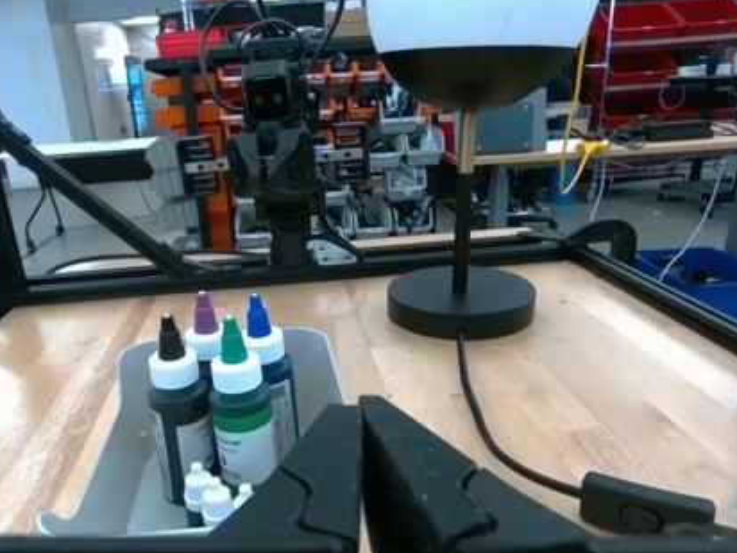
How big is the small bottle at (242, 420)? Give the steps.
Physical size ≈ 9.4 cm
Endpoints: (235, 320), (248, 483)
Size in pixels = sqrt((248 - 235)^2 + (483 - 320)^2) = 164 px
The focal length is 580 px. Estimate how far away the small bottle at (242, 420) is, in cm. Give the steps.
Depth = focal length * physical size / size in pixels = 580 * 9.4 / 164 = 33.2 cm
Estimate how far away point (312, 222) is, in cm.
75.3
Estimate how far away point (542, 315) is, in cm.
59.8
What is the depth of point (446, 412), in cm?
44.2
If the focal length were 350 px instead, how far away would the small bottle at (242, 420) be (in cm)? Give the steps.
Depth = focal length * physical size / size in pixels = 350 * 9.4 / 164 = 20.1 cm
